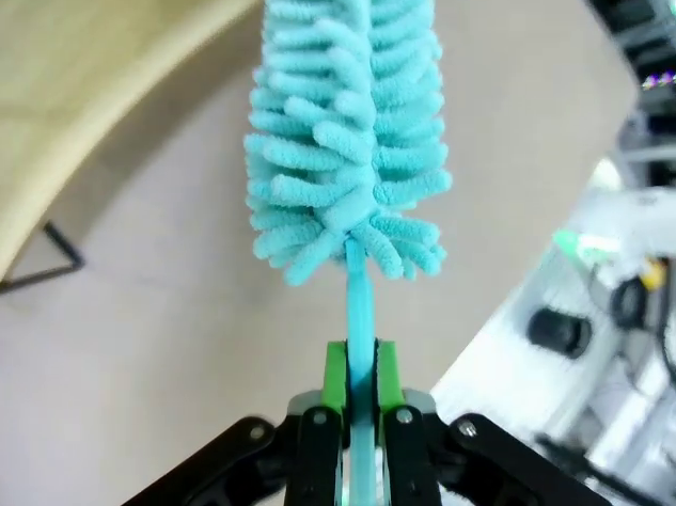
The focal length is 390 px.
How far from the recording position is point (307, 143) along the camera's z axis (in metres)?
0.111

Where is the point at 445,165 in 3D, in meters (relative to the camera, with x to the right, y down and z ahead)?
(0.119, -0.096, 0.411)

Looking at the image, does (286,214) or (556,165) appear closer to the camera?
(286,214)

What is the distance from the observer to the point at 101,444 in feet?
1.095

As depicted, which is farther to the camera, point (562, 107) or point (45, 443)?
point (562, 107)

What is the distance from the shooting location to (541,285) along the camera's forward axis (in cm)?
63.7

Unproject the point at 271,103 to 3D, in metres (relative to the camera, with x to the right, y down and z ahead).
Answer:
(-0.021, -0.047, 0.113)

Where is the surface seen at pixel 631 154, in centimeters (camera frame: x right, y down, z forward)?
(159.9, -54.5, 163.4)

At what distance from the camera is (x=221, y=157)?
1.145 ft

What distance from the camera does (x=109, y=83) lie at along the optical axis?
0.173 m

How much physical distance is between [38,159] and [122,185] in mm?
164

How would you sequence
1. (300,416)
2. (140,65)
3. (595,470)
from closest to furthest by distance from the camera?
(300,416) → (140,65) → (595,470)

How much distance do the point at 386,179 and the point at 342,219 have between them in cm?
2.4

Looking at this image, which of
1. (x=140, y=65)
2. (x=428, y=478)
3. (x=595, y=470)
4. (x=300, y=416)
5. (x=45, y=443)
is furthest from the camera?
(x=595, y=470)

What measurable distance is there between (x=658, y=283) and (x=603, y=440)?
1.196ft

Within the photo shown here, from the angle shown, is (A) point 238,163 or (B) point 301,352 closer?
(A) point 238,163

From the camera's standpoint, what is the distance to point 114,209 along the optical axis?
1.068 feet

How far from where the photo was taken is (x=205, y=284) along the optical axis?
355 mm

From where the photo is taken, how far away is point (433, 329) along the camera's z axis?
42.3 centimetres

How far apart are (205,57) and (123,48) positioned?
0.181m

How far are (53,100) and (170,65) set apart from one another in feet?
0.238

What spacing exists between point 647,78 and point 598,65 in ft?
5.480

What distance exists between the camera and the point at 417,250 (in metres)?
0.127
